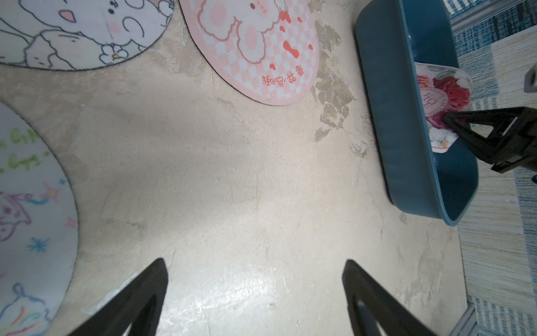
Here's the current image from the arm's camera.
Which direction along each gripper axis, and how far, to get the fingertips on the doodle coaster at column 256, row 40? 0.4 cm left, 10.7 cm up and 16.7 cm forward
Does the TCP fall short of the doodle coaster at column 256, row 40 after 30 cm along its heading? no
